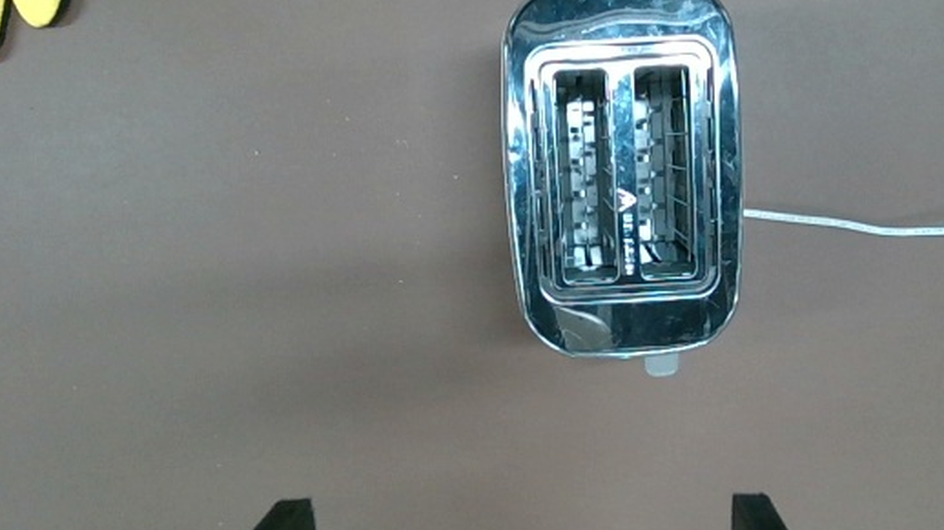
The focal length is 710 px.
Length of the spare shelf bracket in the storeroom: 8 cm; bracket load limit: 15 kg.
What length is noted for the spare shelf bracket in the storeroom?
8 cm
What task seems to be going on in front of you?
Possibly approaching or using a toaster
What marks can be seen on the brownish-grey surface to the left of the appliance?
It has a few tiny pale specks scattered over it.
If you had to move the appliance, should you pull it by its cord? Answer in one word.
No
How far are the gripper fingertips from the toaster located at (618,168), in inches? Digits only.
12.6
